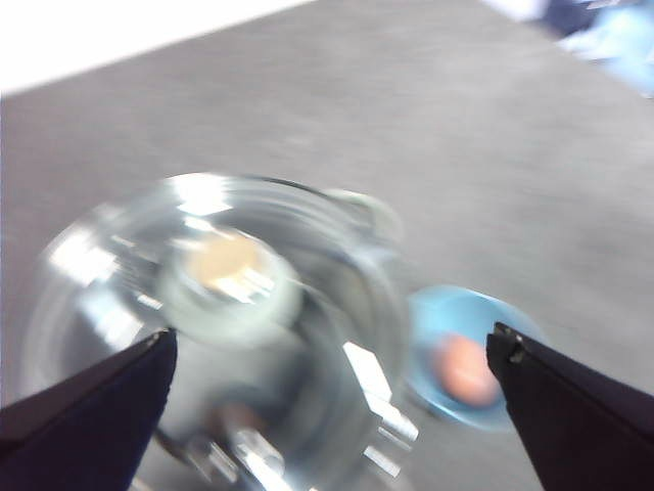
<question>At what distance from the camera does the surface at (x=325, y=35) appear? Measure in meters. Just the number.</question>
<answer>0.746</answer>
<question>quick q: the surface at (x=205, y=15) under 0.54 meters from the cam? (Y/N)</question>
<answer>N</answer>
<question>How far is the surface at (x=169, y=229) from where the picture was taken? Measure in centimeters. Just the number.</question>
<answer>32.9</answer>
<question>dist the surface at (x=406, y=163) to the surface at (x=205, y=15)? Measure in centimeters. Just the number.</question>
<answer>39.6</answer>
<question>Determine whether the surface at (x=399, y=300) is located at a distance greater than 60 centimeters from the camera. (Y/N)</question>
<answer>N</answer>
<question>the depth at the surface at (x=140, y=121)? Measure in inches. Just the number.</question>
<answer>22.7</answer>
